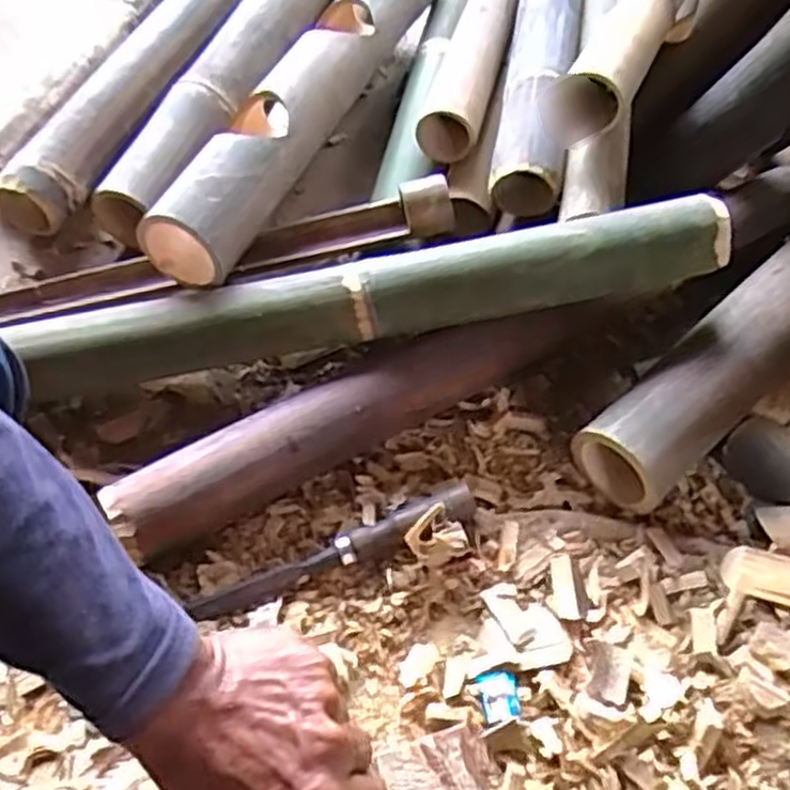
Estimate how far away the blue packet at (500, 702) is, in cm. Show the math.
Opposite edges: (490, 671), (506, 724)
Actual size ≈ 3.8 cm
Apparent size = √((506 − 490)² + (724 − 671)²) = 55 px
Focal length ≈ 800 px
Distance = focal length × actual size / apparent size = 800 × 3.8 / 55 = 55.3 cm
